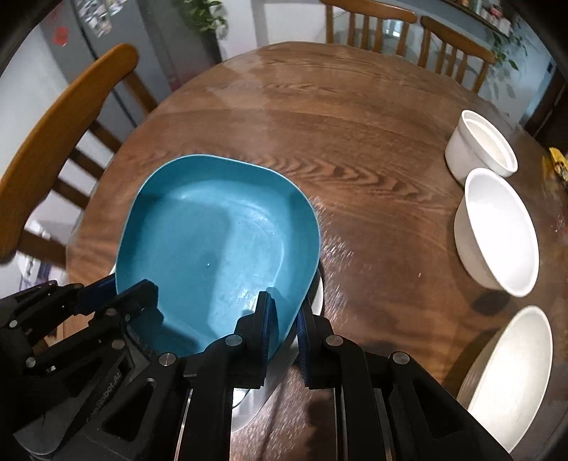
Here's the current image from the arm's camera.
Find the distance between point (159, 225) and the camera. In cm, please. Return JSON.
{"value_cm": 13.9}
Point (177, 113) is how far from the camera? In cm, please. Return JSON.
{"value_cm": 24.5}
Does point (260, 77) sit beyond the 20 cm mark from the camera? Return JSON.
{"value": true}
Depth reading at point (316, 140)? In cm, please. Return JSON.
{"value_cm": 20.1}
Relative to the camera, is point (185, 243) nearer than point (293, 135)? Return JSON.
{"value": true}
